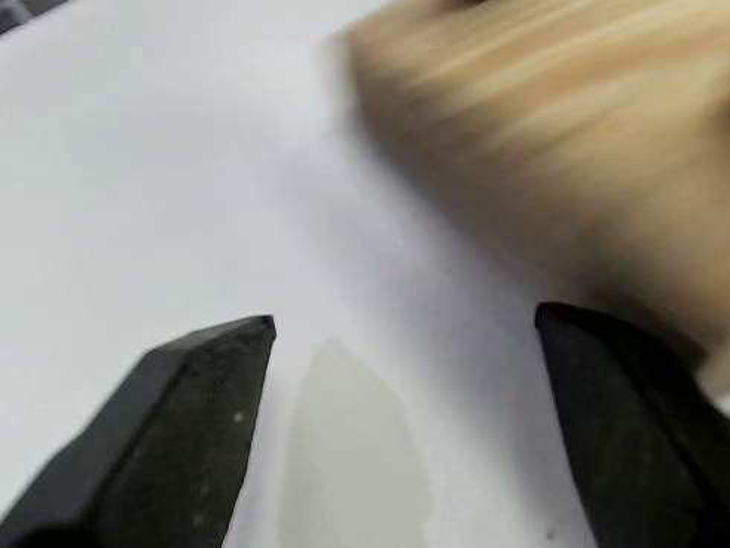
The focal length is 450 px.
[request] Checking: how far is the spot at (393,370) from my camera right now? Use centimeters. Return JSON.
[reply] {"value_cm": 10.7}
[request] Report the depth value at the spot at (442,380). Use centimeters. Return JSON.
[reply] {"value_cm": 10.2}
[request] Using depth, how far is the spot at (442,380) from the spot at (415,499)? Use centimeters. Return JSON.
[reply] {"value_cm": 2.7}
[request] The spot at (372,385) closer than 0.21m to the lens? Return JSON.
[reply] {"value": true}
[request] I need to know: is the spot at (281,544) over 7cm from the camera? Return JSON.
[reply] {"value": true}
